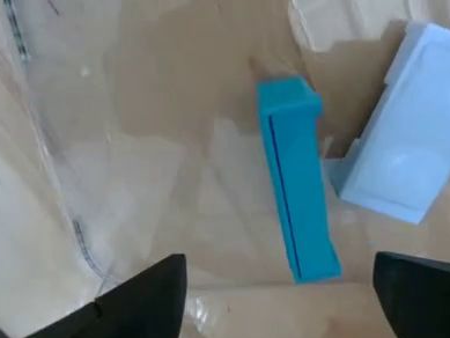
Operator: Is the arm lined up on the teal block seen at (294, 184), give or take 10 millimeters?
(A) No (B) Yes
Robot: A
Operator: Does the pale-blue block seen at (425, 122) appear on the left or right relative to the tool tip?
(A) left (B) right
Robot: B
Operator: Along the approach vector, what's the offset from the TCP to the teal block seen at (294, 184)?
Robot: 10 millimeters
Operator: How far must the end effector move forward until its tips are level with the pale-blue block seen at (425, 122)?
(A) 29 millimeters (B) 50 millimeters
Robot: A
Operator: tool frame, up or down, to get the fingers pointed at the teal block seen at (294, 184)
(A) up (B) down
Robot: A
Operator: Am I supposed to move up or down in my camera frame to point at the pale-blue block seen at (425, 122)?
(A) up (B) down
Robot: A
